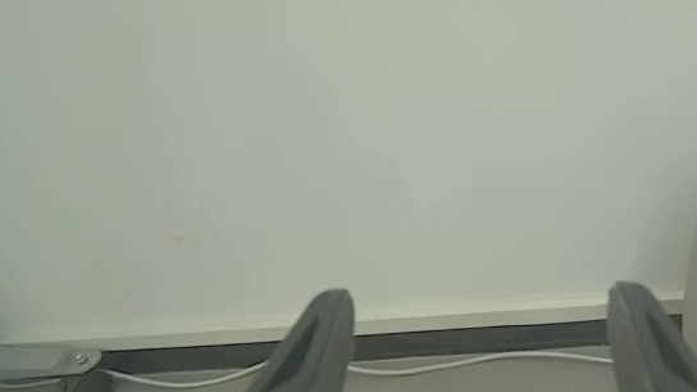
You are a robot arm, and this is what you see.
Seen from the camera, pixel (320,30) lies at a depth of 23.7 inches.
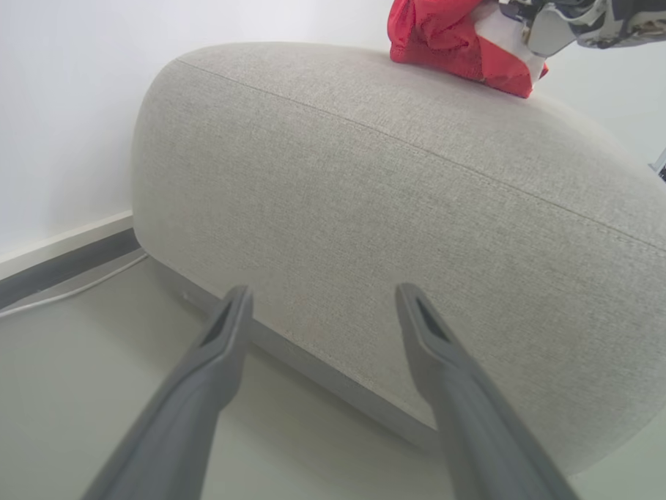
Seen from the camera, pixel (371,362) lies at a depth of 12.7 inches.
